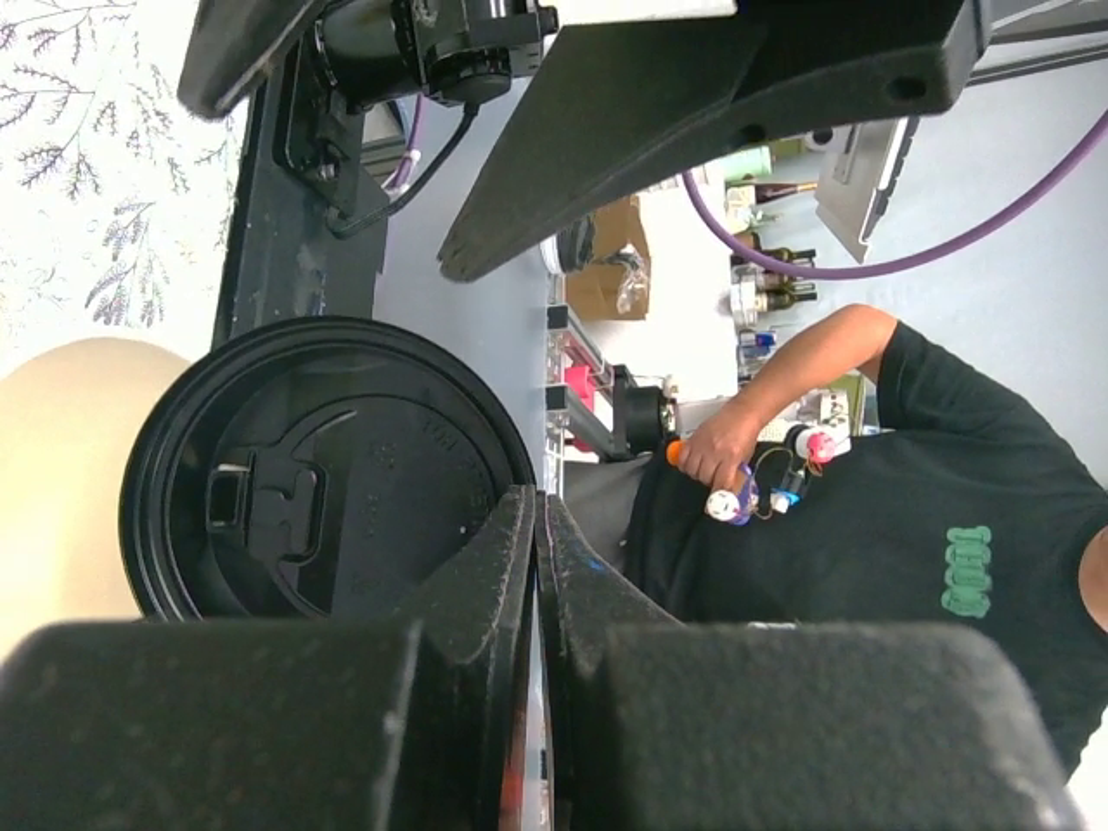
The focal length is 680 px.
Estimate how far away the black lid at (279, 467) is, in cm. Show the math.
Physical span ~ 8.8 cm
Edge pixels: (126, 469), (529, 465)
Span in the image = sqrt((529 - 126)**2 + (469 - 465)**2) = 403 px
Depth = focal length * physical span / span in the image = 680 * 8.8 / 403 = 14.8 cm
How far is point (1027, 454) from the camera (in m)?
0.91
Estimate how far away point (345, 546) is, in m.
0.16
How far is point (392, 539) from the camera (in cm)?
15.7
